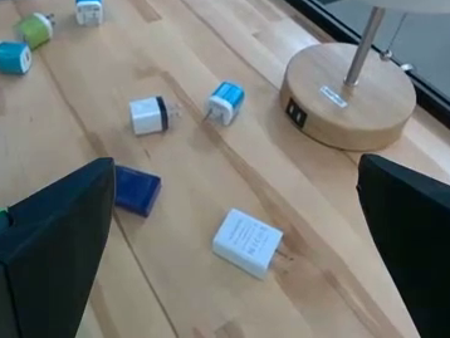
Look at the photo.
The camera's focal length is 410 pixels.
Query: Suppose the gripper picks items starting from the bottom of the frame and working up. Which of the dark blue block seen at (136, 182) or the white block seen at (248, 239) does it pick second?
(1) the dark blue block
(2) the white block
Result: (1) the dark blue block
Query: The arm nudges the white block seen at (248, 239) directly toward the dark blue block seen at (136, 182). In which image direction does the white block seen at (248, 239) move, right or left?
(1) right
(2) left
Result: (2) left
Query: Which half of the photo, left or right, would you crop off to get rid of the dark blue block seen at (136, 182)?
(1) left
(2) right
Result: (1) left
